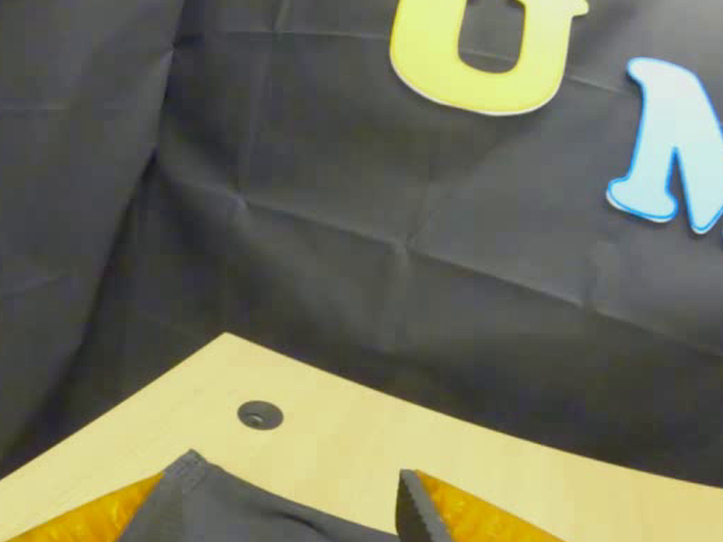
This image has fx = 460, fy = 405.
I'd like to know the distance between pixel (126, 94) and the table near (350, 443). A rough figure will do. 105 cm
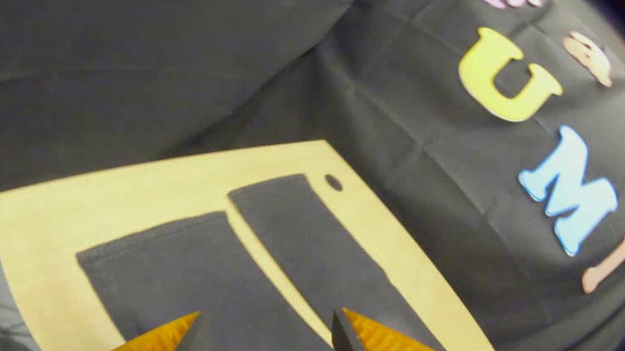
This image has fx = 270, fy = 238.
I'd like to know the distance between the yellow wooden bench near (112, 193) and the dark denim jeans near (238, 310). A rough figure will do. 28 cm
